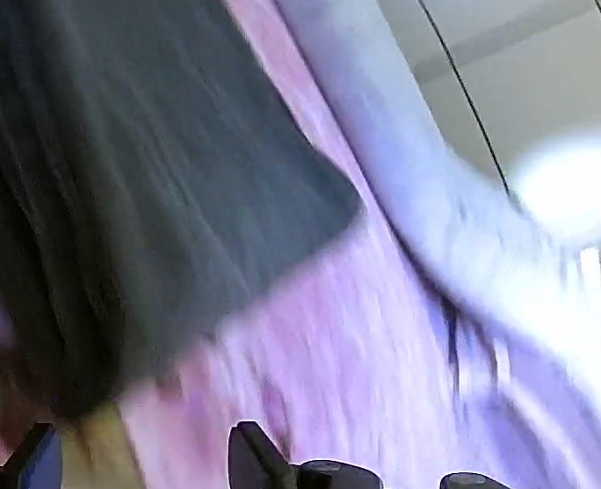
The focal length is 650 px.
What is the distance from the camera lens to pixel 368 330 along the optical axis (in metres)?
0.498

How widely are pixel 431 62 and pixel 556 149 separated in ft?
1.408

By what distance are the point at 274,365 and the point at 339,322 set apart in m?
0.136

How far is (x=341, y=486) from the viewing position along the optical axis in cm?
8.7

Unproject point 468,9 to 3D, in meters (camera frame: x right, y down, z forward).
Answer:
(0.482, -0.635, 1.673)

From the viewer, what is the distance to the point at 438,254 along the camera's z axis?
794 mm

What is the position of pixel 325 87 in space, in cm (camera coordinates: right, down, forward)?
(3.6, -19.5, 80.2)

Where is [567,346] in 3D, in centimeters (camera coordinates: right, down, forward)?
(35.8, 12.6, 80.8)

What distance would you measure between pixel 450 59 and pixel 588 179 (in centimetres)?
52.7

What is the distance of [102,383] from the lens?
14.5cm

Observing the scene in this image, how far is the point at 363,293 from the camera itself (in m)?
0.536

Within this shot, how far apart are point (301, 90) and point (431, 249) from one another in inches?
9.86

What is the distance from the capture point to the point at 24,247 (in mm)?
152

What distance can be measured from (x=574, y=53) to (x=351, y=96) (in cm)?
117.2

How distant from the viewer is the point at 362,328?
48.0 centimetres

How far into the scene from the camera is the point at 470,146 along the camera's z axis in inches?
70.43

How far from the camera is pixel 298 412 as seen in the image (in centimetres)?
30.1

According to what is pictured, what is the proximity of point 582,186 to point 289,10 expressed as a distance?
1.311 meters
